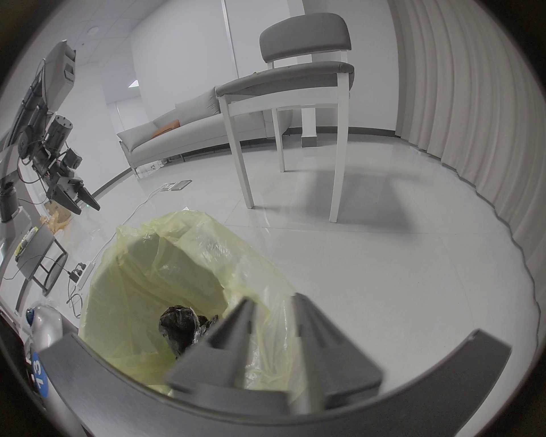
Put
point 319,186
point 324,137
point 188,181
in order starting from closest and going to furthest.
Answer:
point 319,186 < point 188,181 < point 324,137

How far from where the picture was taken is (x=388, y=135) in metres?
1.461

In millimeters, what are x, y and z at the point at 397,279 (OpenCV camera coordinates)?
(315, 152, 283)

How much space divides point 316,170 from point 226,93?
617 mm

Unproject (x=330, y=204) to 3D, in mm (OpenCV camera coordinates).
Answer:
(225, -57, 550)

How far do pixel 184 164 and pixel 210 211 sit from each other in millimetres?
1264

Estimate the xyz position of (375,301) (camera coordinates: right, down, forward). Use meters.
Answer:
(0.233, 0.186, 0.261)

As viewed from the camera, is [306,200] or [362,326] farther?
[306,200]

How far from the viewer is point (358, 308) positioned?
0.855 ft

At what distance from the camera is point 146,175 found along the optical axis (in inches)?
63.15

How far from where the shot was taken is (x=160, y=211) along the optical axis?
72.7cm

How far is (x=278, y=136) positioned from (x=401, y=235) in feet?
2.306

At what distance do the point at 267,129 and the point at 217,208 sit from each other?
2.915 feet

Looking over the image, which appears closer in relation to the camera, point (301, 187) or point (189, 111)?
point (301, 187)

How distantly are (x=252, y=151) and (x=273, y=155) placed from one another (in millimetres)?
342

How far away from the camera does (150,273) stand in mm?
141

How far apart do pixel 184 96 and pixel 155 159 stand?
3.492 ft

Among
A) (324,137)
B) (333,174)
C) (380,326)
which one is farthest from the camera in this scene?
(324,137)

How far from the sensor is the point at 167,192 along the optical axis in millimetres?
921

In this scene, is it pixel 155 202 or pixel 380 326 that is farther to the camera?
pixel 155 202

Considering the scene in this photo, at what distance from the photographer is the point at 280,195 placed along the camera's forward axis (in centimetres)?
64.6

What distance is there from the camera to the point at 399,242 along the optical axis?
1.180ft

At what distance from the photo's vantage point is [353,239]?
1.332ft
